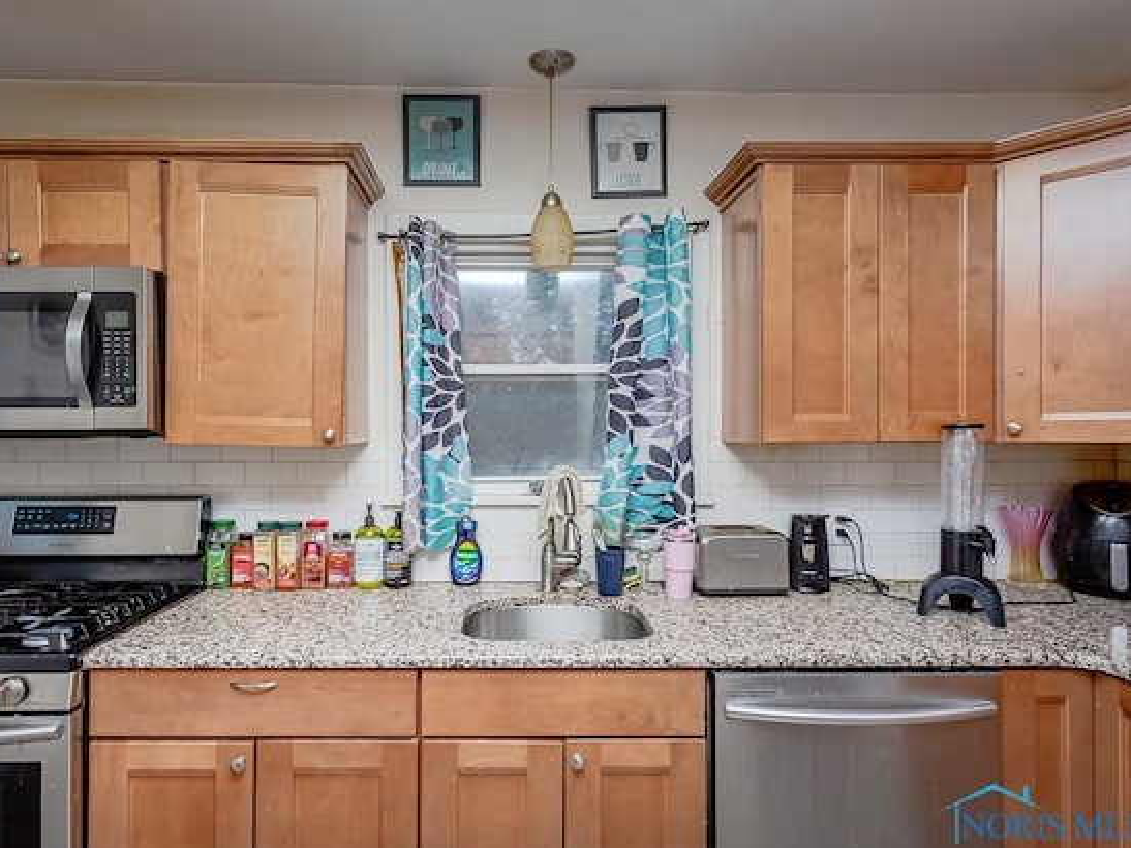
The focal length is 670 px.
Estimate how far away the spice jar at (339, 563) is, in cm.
202.3
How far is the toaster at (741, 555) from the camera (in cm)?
191.7
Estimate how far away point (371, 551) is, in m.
2.012
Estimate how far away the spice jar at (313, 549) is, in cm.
200.4
